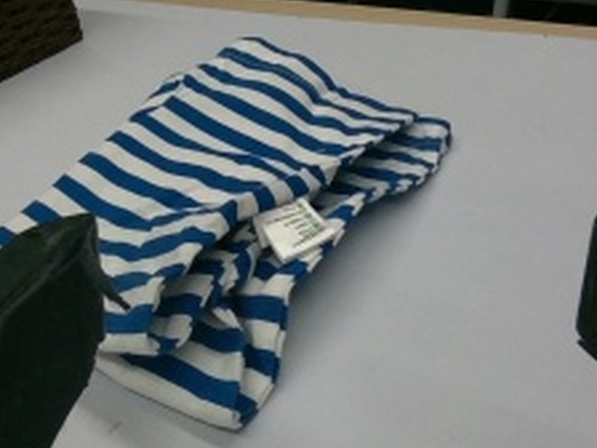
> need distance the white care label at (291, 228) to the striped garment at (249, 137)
8 cm
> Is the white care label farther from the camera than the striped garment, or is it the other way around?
The striped garment
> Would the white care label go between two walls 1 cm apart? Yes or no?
No
